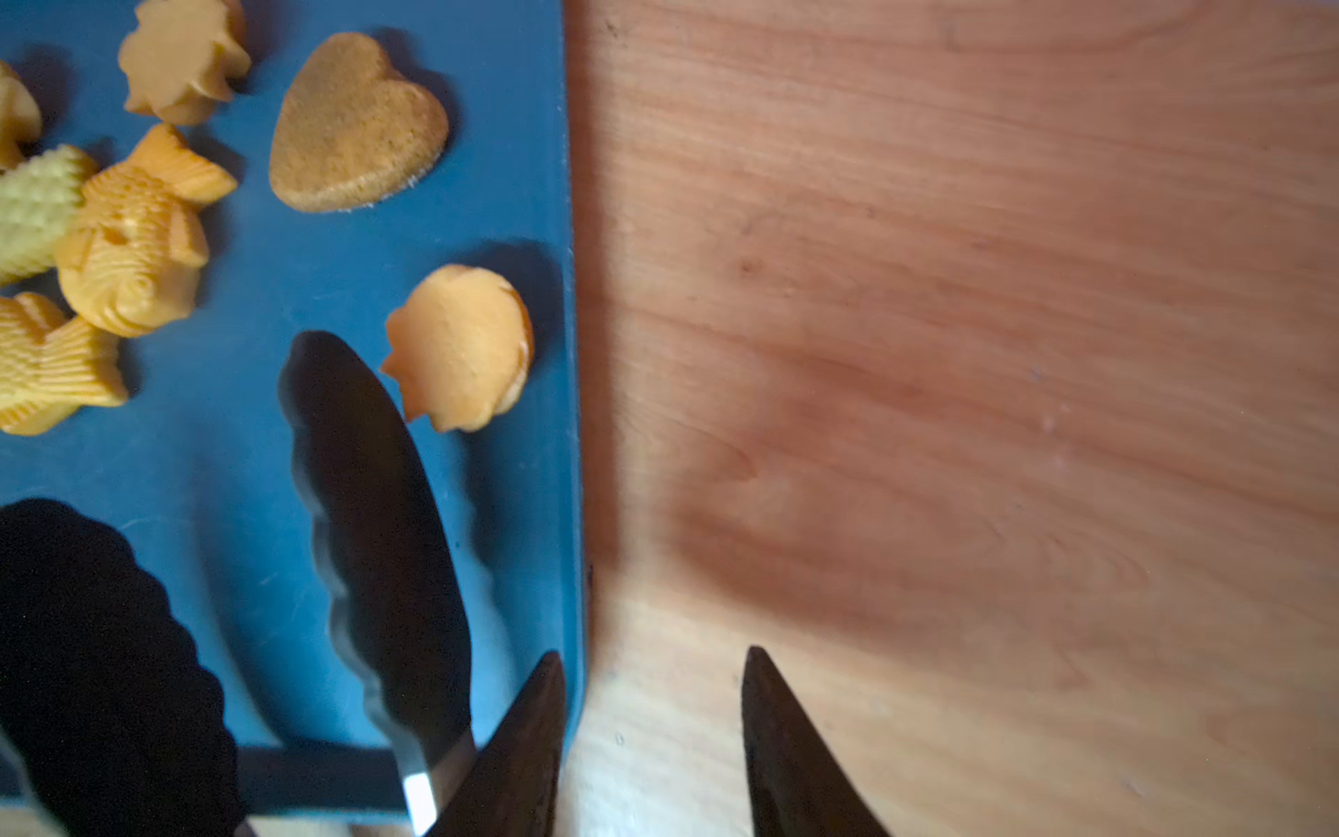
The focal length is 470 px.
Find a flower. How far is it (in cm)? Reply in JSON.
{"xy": [458, 347], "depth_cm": 12.2}
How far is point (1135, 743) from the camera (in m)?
0.109
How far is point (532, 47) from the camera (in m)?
0.145
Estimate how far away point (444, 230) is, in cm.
14.2
